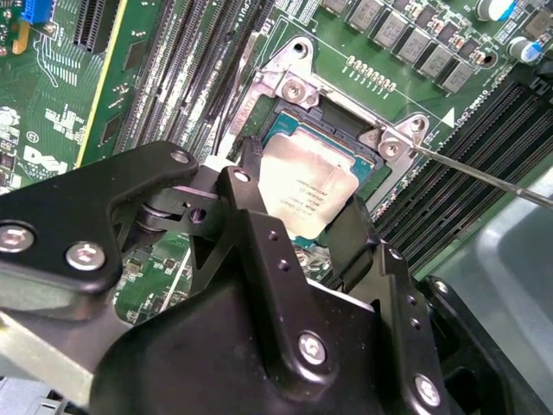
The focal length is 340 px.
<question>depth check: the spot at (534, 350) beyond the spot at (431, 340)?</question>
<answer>Yes.</answer>
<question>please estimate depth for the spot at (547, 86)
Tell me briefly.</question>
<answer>I'd estimate 117 mm.</answer>
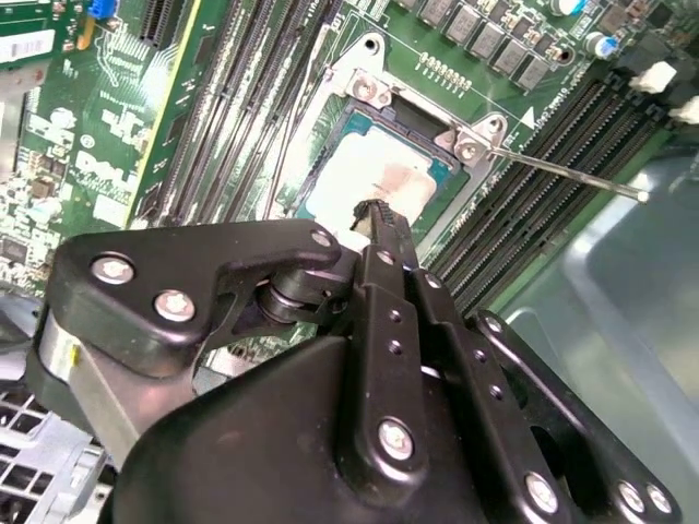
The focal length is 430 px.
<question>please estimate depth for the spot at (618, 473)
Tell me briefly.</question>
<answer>I'd estimate 87 mm.</answer>
